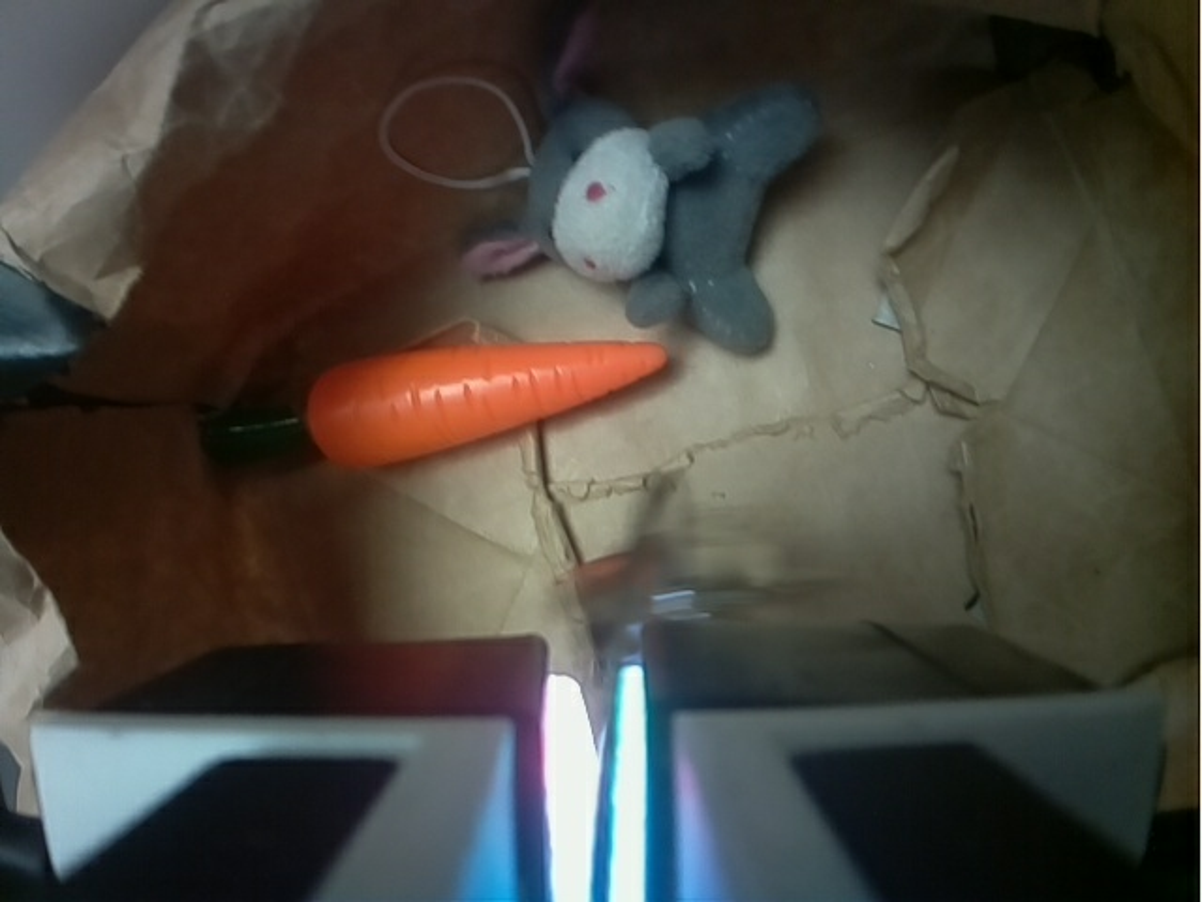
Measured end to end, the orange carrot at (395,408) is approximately 3.8 inches.
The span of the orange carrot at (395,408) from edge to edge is 0.9 inches.
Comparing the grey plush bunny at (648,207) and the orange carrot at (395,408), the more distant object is the orange carrot.
